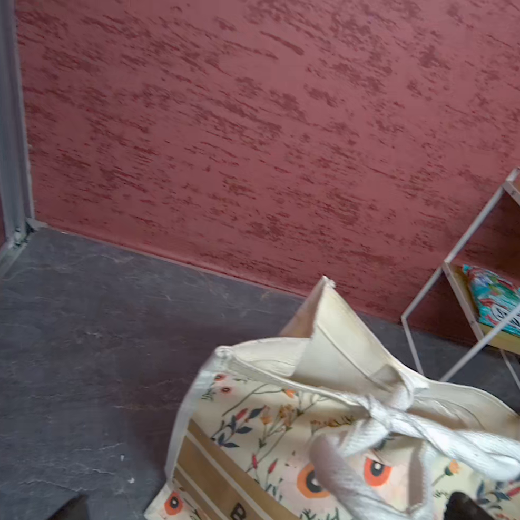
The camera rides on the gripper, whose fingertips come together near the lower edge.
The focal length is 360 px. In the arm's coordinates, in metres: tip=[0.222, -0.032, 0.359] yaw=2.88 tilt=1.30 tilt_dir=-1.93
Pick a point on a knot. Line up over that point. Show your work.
Knot: at (395, 404)
Going straight down, the gripper lands: below the image
Offset right in the image ≈ 0.120 m
Offset up in the image ≈ 0.100 m
Image right, in the arm's axes = (cos(yaw), sin(yaw)) = (cos(2.88), sin(2.88)) = (-0.966, 0.259)
Image up, in the arm's axes = (-sin(yaw), cos(yaw)) = (-0.259, -0.966)
Move = offset right × image right + offset up × image up = 0.120 × (-0.966, 0.259) + 0.100 × (-0.259, -0.966) = (-0.142, -0.066) m
Target = tip + move = (0.222, -0.032) + (-0.142, -0.066) = (0.080, -0.098) m
Length of the move = √((-0.142)² + (-0.066)²) = 0.157 m
Lined up before the move (within 0.02 m)? 0.157 ≥ 0.02, so no
